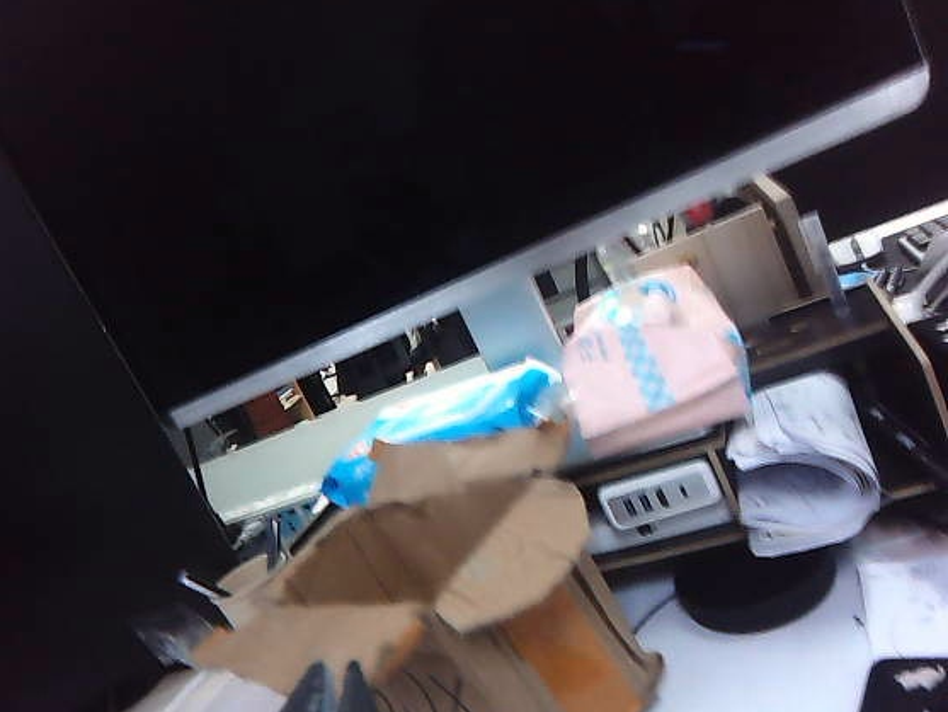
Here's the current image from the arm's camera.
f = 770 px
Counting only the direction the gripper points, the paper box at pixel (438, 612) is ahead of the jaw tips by 20 centimeters.
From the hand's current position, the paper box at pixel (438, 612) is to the right.
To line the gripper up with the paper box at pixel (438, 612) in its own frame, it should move 2 centimeters to the right and 22 centimeters down.
